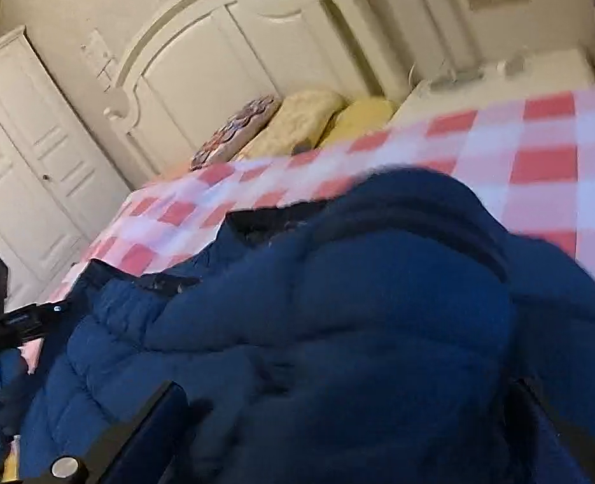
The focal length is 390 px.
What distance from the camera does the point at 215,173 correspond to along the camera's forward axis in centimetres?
72.0

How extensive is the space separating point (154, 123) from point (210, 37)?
65.3cm

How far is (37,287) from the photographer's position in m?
1.978

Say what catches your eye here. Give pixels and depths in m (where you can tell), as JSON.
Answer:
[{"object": "jacket", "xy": [193, 340]}, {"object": "white headboard", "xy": [244, 41], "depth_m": 1.248}]

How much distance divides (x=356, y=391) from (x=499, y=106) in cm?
41.6

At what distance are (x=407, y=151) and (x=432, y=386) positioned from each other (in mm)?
369

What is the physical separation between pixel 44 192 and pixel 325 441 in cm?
255.4

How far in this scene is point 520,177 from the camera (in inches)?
11.02

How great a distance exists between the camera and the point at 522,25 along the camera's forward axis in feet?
2.668

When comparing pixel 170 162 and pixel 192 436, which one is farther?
pixel 170 162

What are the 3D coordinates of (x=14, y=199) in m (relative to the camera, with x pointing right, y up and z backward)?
(-1.712, 0.292, -1.912)

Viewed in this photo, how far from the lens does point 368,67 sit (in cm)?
114.8

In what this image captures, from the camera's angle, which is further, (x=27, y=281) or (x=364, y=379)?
(x=27, y=281)

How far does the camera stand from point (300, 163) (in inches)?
22.54

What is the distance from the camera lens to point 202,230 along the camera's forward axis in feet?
1.964

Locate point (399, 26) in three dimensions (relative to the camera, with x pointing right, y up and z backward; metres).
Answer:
(0.276, 0.641, -1.010)

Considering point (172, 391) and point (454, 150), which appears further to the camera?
point (454, 150)

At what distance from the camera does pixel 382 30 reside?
1.038m
